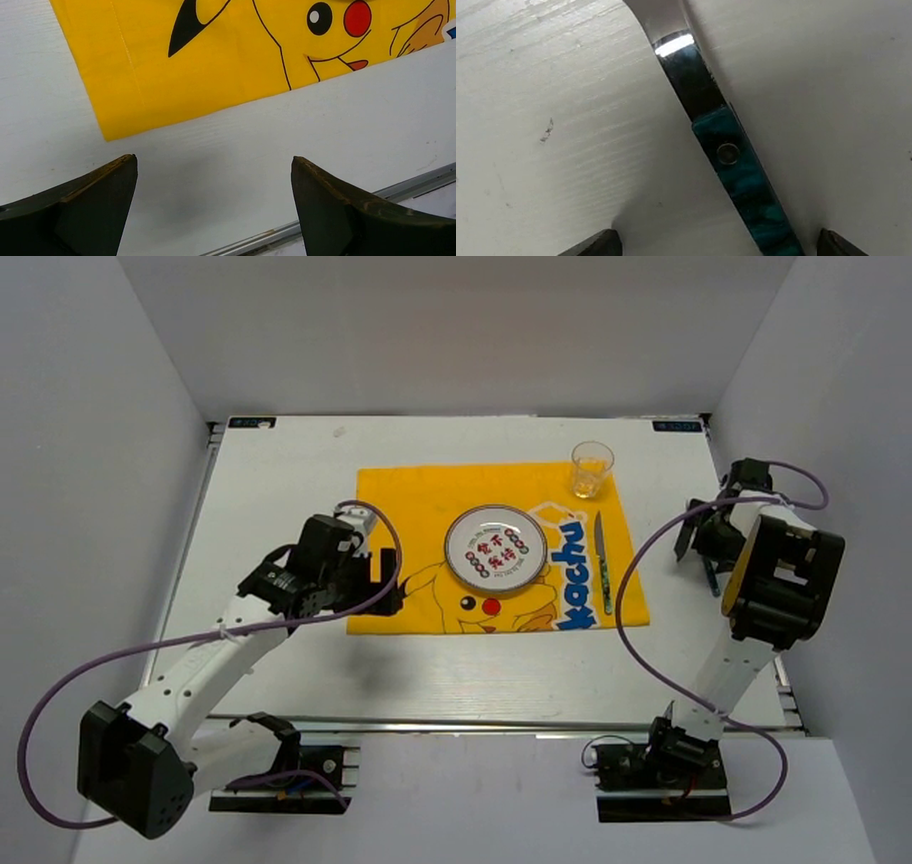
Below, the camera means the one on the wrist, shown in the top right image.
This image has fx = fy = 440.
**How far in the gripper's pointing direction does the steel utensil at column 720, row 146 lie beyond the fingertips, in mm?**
9 mm

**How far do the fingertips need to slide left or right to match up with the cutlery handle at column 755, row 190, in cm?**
1.2 cm to the right

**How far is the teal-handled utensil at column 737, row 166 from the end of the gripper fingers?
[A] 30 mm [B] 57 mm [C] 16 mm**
A

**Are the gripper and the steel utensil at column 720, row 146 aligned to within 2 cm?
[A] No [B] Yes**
A

